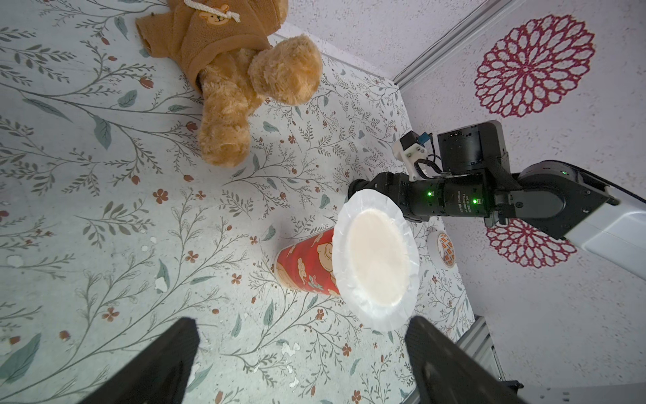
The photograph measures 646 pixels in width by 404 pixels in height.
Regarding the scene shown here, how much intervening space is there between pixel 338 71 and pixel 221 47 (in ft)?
1.151

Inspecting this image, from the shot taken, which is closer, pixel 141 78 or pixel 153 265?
pixel 153 265

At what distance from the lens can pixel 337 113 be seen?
51.4 centimetres

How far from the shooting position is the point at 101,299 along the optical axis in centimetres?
22.5

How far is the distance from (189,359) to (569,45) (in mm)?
849

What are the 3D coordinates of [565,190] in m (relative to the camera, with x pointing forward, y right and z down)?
(0.253, 0.290, -0.011)

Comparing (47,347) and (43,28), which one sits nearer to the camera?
(47,347)

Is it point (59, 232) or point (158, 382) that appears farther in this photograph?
point (59, 232)

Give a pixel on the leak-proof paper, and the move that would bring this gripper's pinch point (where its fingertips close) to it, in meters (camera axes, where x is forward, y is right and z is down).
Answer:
(375,258), offset (0.117, 0.064, 0.001)

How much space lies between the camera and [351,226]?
20.5 centimetres

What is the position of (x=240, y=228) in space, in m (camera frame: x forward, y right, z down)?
(0.321, -0.096, 0.037)

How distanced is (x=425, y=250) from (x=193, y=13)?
62.1 cm

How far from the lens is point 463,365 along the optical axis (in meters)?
0.065

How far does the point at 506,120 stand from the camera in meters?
0.599

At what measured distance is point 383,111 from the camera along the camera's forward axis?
0.629 metres

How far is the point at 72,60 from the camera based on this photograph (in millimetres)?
264

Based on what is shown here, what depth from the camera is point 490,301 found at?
64.0 centimetres

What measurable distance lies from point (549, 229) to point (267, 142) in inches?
15.41
